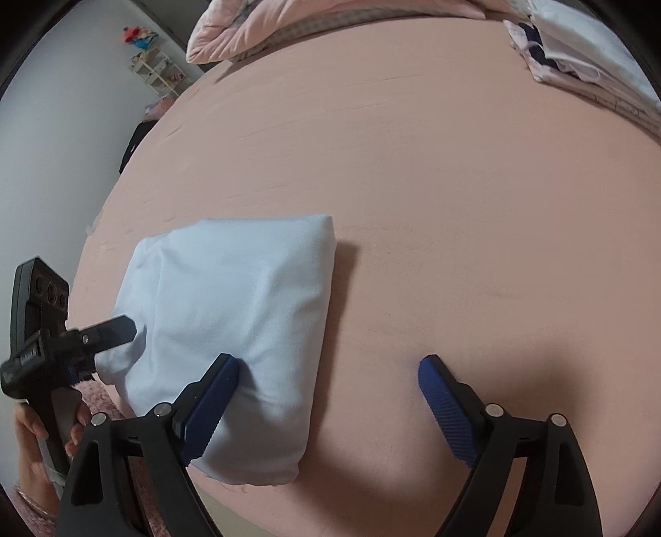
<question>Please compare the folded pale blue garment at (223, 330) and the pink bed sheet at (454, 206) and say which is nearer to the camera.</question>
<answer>the folded pale blue garment</answer>
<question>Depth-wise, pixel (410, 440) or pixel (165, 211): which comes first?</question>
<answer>pixel (410, 440)</answer>
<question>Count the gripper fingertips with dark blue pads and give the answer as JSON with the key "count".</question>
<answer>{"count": 2}</answer>
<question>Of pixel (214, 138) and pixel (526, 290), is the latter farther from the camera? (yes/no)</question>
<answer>no</answer>
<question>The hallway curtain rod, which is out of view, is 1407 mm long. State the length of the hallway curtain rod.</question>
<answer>The hallway curtain rod is 1407 mm long.</answer>
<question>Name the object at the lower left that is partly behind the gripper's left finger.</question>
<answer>It is a neatly folded piece of pale, whitish-blue fabric.</answer>
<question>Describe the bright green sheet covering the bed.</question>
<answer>The sheet covering the bed is not bright green but a plain pinkish-peach colour.</answer>
